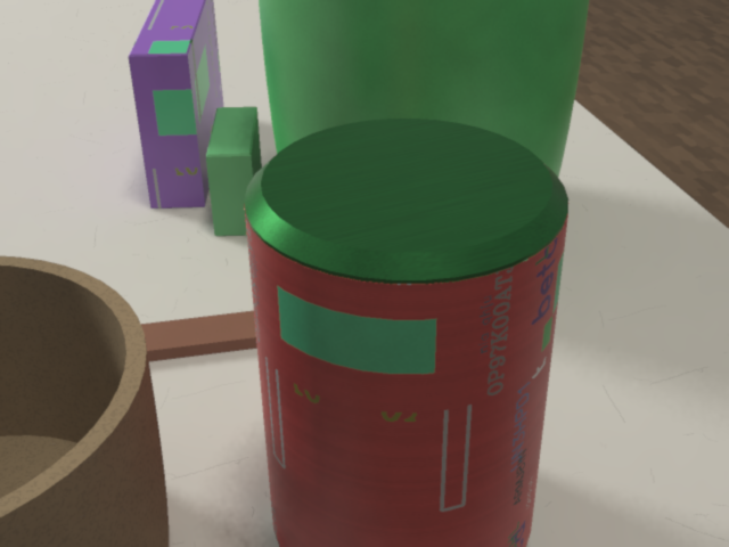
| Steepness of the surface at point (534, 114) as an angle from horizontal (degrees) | 88 |
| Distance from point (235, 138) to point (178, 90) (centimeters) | 3.1 |
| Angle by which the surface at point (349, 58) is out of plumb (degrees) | 1 |
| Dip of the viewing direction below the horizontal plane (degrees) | 33 |
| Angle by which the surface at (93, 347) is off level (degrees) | 89 |
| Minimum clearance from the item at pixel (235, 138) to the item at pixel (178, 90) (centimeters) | 0.6 |
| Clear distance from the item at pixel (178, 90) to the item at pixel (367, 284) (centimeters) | 16.7 |
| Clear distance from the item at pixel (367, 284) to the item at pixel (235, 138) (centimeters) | 13.4 |
